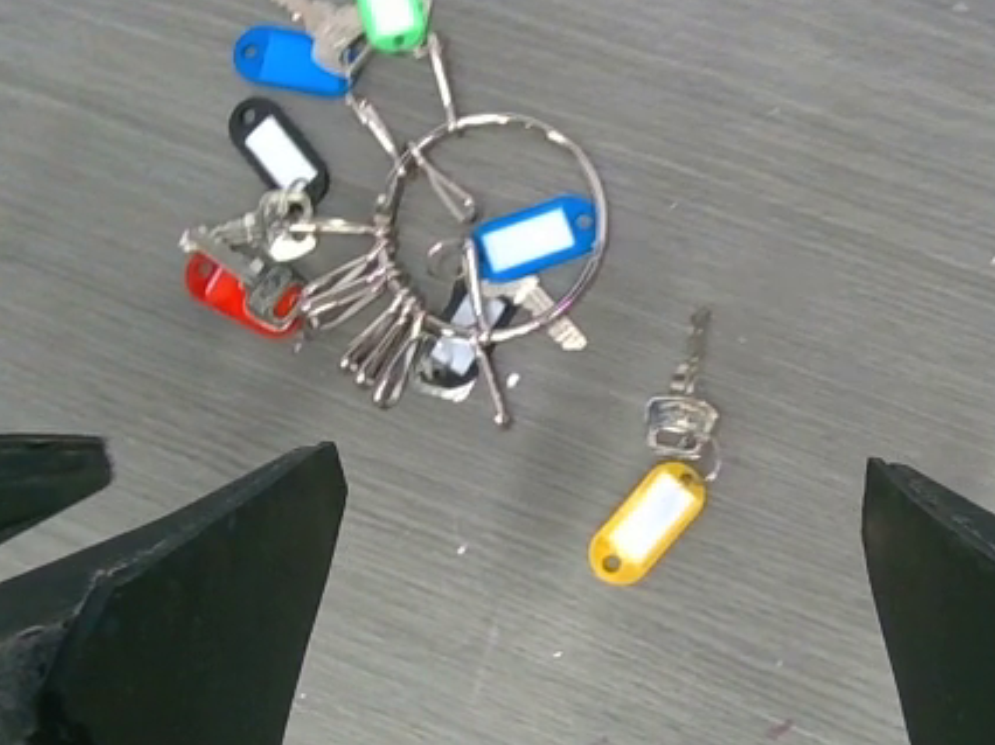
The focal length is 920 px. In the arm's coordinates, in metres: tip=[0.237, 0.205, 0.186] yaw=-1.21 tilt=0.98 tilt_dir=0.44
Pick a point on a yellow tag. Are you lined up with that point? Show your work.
Yellow tag: pixel (652, 517)
Going straight down, the gripper lands at: (661, 474)
Gap right in the picture ~ -0.003 m
Gap up in the picture ~ -0.014 m
Picture right, in the arm's axes = (cos(yaw), sin(yaw)) = (cos(-1.21), sin(-1.21)) = (0.353, -0.936)
Picture up, in the arm's axes = (-sin(yaw), cos(yaw)) = (0.936, 0.353)
Move = gap right * picture right + gap up * picture up = -0.003 * (0.353, -0.936) + (-0.014) * (0.936, 0.353) = (-0.014, -0.002) m
Goal = tip + move = (0.237, 0.205) + (-0.014, -0.002) = (0.223, 0.203) m
Distance to move = sqrt((-0.014)**2 + (-0.002)**2) = 0.014 m
Lined up (within 0.02 m)? 0.014 < 0.02, so yes
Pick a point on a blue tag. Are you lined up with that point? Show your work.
Blue tag: pixel (274, 54)
Going straight down, the gripper lands at: (661, 474)
Gap right in the picture ~ -0.143 m
Gap up in the picture ~ 0.154 m
Picture right, in the arm's axes = (cos(yaw), sin(yaw)) = (cos(-1.21), sin(-1.21)) = (0.353, -0.936)
Picture up, in the arm's axes = (-sin(yaw), cos(yaw)) = (0.936, 0.353)
Move = gap right * picture right + gap up * picture up = -0.143 * (0.353, -0.936) + 0.154 * (0.936, 0.353) = (0.094, 0.188) m
Goal = tip + move = (0.237, 0.205) + (0.094, 0.188) = (0.331, 0.393) m
Distance to move = sqrt(0.094**2 + 0.188**2) = 0.210 m
Lined up (within 0.02 m)? 0.210 >= 0.02, so no
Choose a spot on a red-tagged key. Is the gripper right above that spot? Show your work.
Red-tagged key: pixel (265, 307)
Going straight down, the gripper lands at: (661, 474)
Gap right in the picture ~ -0.143 m
Gap up in the picture ~ 0.059 m
Picture right, in the arm's axes = (cos(yaw), sin(yaw)) = (cos(-1.21), sin(-1.21)) = (0.353, -0.936)
Picture up, in the arm's axes = (-sin(yaw), cos(yaw)) = (0.936, 0.353)
Move = gap right * picture right + gap up * picture up = -0.143 * (0.353, -0.936) + 0.059 * (0.936, 0.353) = (0.005, 0.155) m
Goal = tip + move = (0.237, 0.205) + (0.005, 0.155) = (0.242, 0.360) m
Distance to move = sqrt(0.005**2 + 0.155**2) = 0.155 m
Lined up (within 0.02 m)? 0.155 >= 0.02, so no
